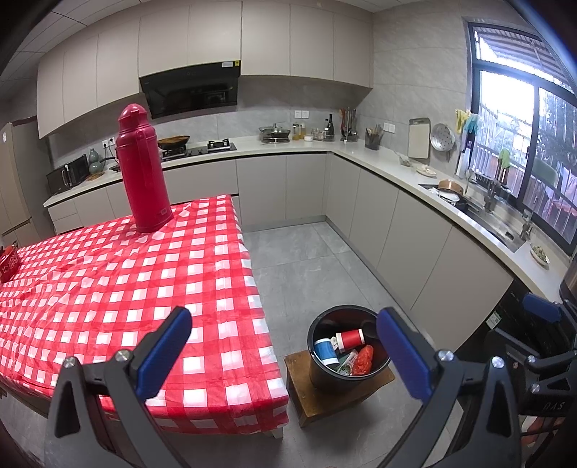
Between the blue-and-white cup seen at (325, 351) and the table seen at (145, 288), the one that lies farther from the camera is the blue-and-white cup.
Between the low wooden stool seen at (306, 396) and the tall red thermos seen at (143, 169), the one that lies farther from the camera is the low wooden stool.
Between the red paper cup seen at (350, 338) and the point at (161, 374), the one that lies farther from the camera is the red paper cup seen at (350, 338).
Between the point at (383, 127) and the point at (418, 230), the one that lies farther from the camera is the point at (383, 127).
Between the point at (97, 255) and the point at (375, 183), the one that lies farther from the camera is the point at (375, 183).
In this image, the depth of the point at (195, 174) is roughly 1.681 m.
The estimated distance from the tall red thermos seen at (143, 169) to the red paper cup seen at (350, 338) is 0.768 m.
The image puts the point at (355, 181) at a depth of 1.649 m.
